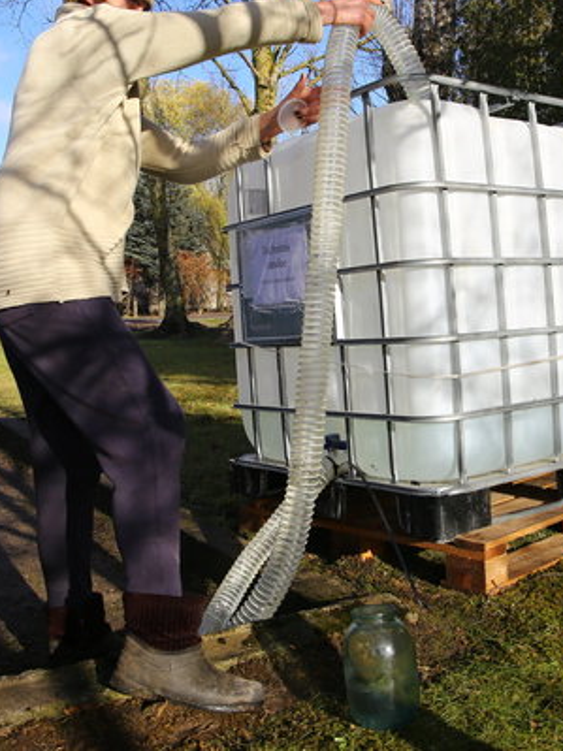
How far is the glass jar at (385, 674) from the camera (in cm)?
202.9
